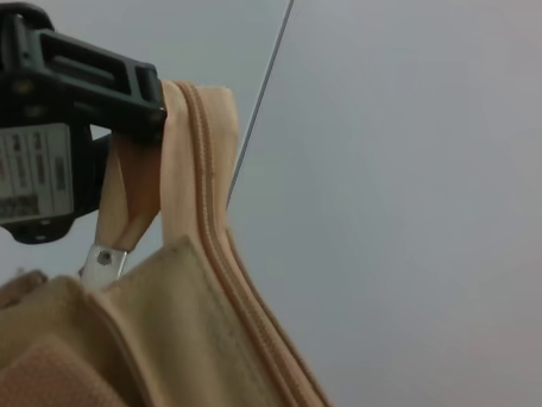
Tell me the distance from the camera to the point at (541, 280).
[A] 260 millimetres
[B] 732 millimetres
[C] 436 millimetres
[C]
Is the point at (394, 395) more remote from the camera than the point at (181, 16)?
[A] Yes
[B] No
[B]
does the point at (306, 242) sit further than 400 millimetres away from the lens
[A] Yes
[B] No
[A]
